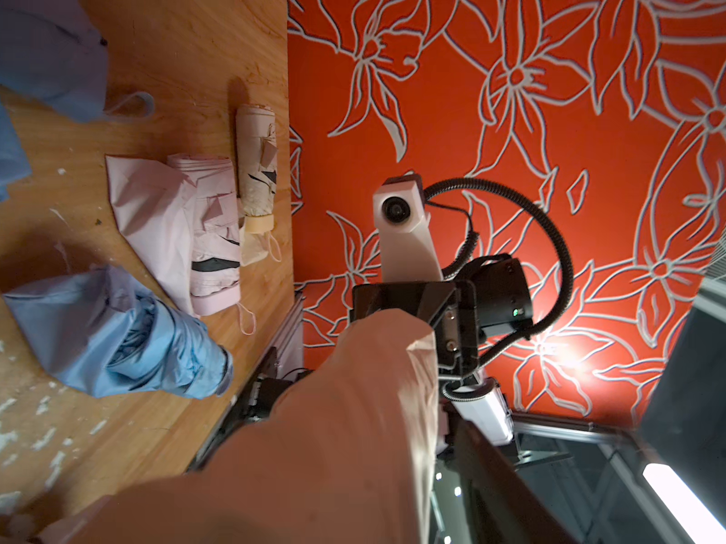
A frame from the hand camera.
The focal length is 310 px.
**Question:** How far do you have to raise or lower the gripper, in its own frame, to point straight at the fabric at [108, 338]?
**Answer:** 35 mm down

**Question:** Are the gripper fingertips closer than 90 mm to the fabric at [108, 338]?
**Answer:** no

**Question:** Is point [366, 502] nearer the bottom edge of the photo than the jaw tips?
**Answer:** yes

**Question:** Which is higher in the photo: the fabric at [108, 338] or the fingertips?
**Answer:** the fabric at [108, 338]

